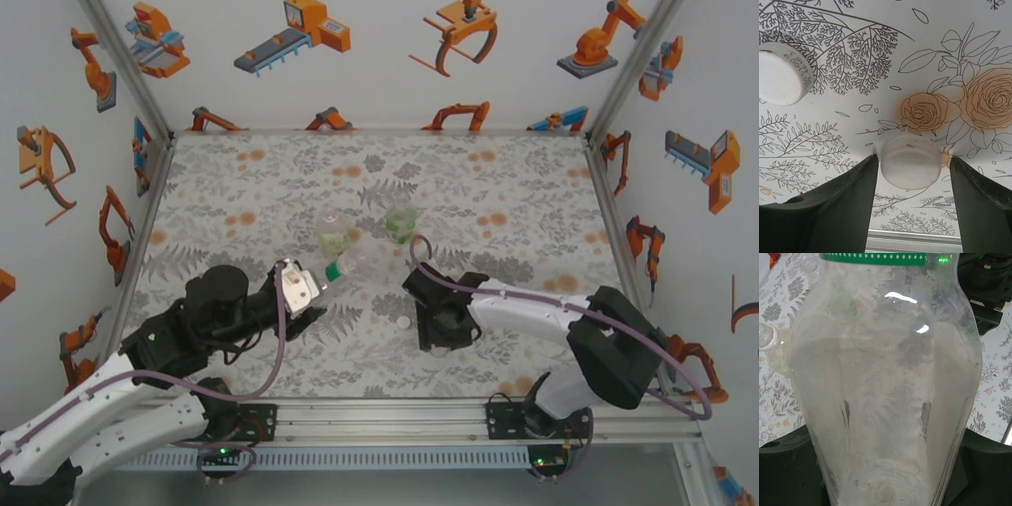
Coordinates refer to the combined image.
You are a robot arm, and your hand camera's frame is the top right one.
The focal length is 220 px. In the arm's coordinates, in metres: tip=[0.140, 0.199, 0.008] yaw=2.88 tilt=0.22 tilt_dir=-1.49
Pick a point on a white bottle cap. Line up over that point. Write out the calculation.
White bottle cap: at (909, 166)
Going straight down, the gripper lands at: (912, 160)
Offset right in the image: about -0.001 m
Offset up in the image: about 0.005 m (as if seen from straight overhead; perspective puts the point's pixel below the landing spot)
Image right, in the arm's axes = (cos(yaw), sin(yaw)) = (cos(2.88), sin(2.88)) = (-0.966, 0.259)
Image up, in the arm's axes = (-sin(yaw), cos(yaw)) = (-0.259, -0.966)
Move = offset right * image right + offset up * image up = -0.001 * (-0.966, 0.259) + 0.005 * (-0.259, -0.966) = (0.000, -0.005) m
Target = tip + move = (0.140, 0.199) + (0.000, -0.005) = (0.140, 0.194) m
Length of the move = sqrt(0.000^2 + (-0.005)^2) = 0.005 m
Already lined up (within 0.02 m)? 0.005 < 0.02, so yes
